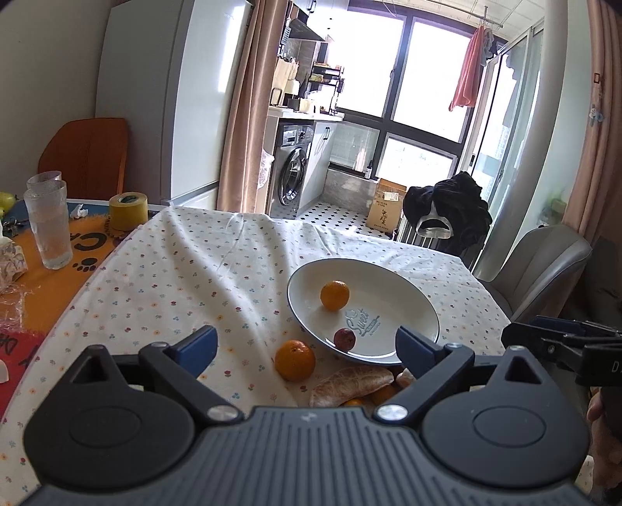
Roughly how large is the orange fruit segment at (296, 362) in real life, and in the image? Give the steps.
Real span ≈ 4.3 cm
Opposite edges: (280, 347), (310, 376)
Apparent span = √((310 − 280)² + (376 − 347)²) = 42 px
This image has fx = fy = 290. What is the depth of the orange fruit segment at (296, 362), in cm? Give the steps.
Depth = focal length × real span / apparent span = 290 × 4.3 / 42 = 29.7 cm
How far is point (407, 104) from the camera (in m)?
2.438
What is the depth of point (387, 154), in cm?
278.6
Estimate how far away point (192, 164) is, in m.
1.043
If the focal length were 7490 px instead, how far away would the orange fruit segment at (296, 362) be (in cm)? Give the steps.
Depth = focal length × real span / apparent span = 7490 × 4.3 / 42 = 766.8 cm
